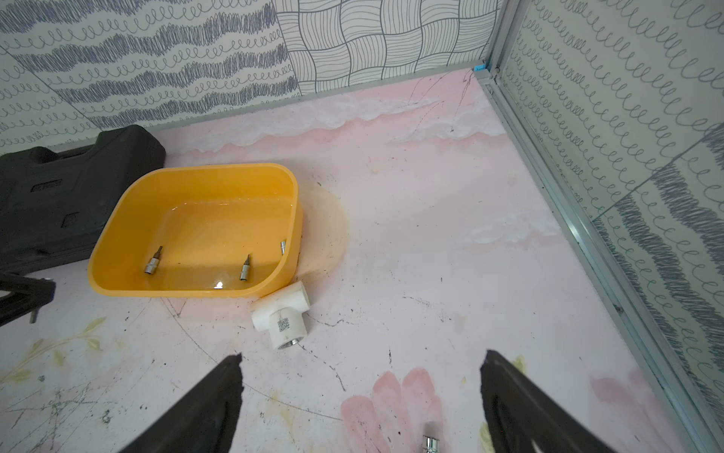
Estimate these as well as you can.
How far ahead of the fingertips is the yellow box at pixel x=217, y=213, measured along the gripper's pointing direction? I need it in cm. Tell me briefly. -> Around 28.5 cm forward.
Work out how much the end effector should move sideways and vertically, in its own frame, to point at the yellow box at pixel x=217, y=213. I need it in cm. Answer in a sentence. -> You'd move 21.7 cm left and 7.4 cm down.
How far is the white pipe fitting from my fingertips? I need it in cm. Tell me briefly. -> 20.8 cm in a straight line.
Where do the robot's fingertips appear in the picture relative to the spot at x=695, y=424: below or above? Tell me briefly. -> The robot's fingertips appear above the spot at x=695, y=424 in the picture.
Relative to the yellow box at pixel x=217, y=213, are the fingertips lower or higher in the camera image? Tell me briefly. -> The fingertips are lower in the camera image.
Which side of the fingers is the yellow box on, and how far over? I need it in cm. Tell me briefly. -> Just about 21.7 cm left.
